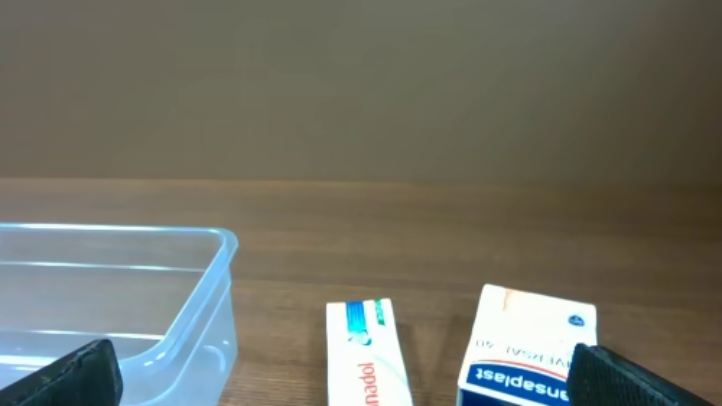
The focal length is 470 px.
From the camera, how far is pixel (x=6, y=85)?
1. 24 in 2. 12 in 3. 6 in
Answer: 1.
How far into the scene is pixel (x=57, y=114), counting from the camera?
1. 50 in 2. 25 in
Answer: 2.
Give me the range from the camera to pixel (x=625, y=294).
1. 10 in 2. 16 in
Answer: 2.
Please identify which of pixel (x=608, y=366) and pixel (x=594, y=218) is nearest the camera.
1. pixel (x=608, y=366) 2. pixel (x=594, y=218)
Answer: 1.
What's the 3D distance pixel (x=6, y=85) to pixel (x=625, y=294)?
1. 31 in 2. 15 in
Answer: 1.
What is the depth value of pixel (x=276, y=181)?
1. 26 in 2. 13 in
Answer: 1.
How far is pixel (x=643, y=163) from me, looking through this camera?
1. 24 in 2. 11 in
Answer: 1.
